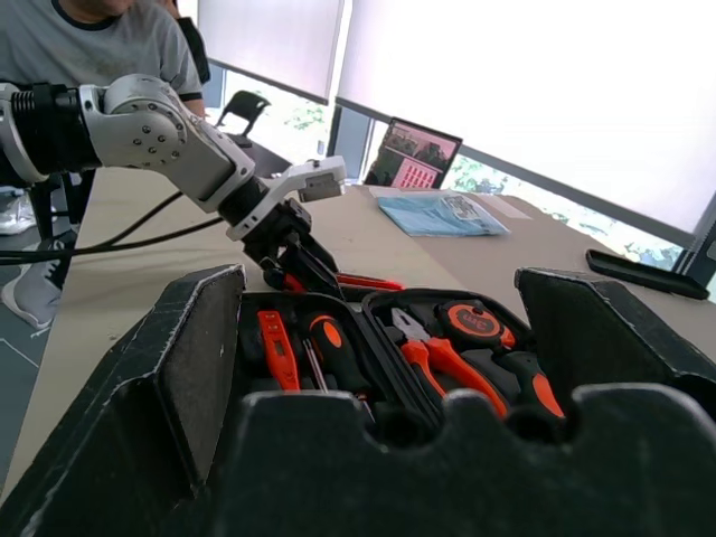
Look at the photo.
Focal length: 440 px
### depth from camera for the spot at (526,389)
30 cm

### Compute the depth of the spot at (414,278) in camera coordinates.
49 cm

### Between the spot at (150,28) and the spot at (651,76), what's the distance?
111 cm

